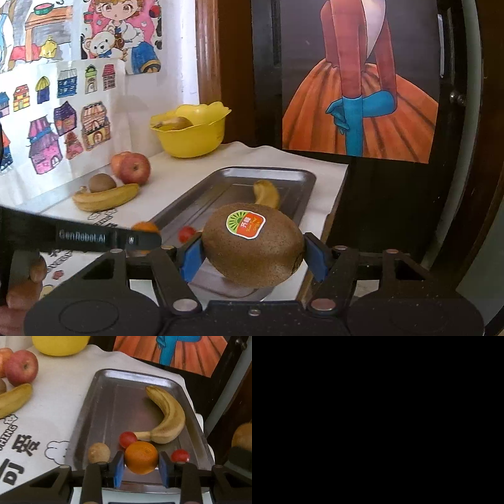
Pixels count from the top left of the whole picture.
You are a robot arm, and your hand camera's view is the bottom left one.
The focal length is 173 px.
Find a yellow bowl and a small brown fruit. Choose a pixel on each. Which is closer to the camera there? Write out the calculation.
Yellow bowl: pixel (62, 337), depth ≈ 35.5 cm
Small brown fruit: pixel (99, 453), depth ≈ 19.5 cm
Comparison: 19.5 < 35.5
Closer: small brown fruit
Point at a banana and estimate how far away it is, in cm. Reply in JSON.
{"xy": [168, 413], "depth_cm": 29.0}
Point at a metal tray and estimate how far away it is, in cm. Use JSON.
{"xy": [103, 401], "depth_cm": 31.5}
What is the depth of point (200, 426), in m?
0.34
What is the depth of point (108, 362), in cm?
47.2
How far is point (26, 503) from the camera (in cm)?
5.1
